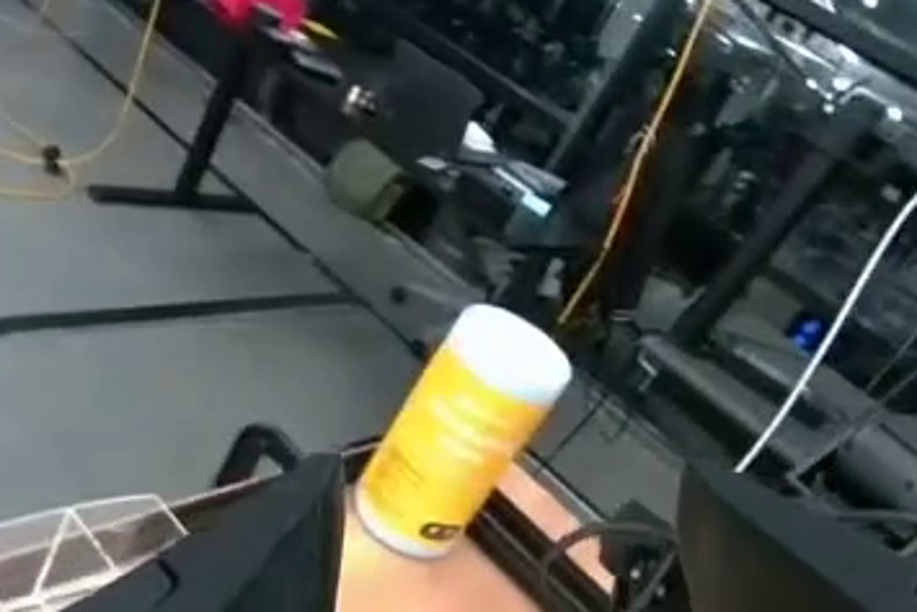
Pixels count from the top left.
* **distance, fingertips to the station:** 17.6 inches
